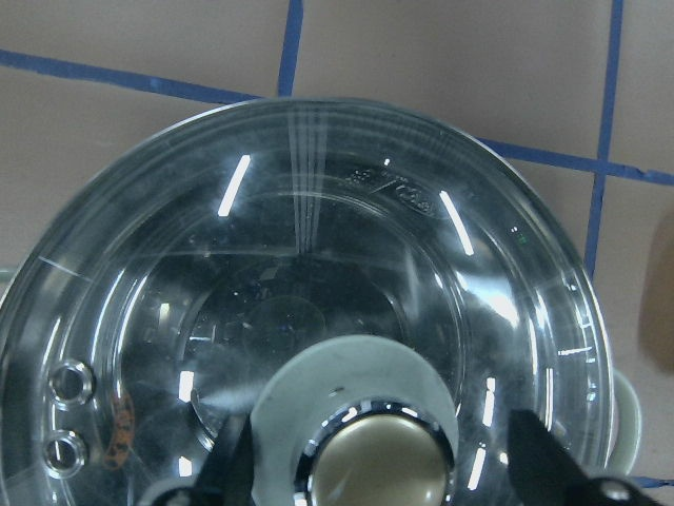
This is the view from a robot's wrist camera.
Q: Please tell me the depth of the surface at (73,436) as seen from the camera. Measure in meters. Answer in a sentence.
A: The photo places the surface at (73,436) at a depth of 0.182 metres.
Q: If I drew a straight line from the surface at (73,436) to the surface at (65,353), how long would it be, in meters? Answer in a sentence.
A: The actual distance between the surface at (73,436) and the surface at (65,353) is close to 0.032 metres.
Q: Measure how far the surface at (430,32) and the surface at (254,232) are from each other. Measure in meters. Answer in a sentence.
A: Measured in 3D, the distance from the surface at (430,32) to the surface at (254,232) is 0.207 metres.
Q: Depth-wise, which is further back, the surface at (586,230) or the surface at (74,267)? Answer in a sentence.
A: Of the surface at (586,230) and the surface at (74,267), the camera is farther from the surface at (586,230).
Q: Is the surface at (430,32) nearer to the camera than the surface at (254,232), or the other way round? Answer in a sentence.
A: In this photo, of the surface at (254,232) and the surface at (430,32), the one closer to the camera is the surface at (254,232).
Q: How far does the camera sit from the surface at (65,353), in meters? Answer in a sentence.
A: The distance from the camera to the surface at (65,353) is 0.179 metres.
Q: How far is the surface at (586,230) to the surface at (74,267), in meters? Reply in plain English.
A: Straight-line distance, the surface at (586,230) to the surface at (74,267): 0.333 metres.
